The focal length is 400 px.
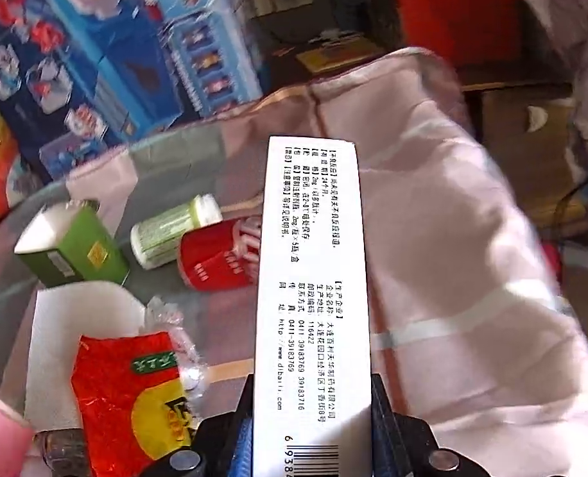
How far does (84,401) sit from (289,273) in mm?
205

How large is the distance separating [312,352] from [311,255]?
0.029m

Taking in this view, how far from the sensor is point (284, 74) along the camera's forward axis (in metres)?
0.705

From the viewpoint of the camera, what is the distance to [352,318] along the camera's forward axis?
0.106 meters

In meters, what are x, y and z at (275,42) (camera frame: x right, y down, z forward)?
(-0.046, -0.450, 0.824)

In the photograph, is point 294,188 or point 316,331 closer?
point 316,331

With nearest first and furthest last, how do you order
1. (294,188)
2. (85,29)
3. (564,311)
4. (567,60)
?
1. (294,188)
2. (564,311)
3. (567,60)
4. (85,29)

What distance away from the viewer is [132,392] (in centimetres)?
24.1

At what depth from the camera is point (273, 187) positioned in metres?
0.125

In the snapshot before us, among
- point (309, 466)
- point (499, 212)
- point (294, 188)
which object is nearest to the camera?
point (309, 466)

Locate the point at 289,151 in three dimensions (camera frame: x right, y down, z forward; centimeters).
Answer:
(-0.2, -3.0, 13.3)

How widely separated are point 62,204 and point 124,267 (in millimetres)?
101

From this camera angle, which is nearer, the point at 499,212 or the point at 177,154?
the point at 499,212

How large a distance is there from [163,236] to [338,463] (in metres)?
0.327

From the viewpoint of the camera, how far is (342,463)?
88mm

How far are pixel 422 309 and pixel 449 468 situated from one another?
0.220 meters

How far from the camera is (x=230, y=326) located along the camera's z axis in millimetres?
324

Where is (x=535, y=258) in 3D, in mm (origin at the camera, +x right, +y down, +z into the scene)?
(182, 10, 258)

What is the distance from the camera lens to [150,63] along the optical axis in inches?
19.21

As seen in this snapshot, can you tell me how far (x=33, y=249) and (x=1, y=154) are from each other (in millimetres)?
474

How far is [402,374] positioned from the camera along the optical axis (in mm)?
245

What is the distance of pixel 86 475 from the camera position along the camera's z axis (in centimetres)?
19.9
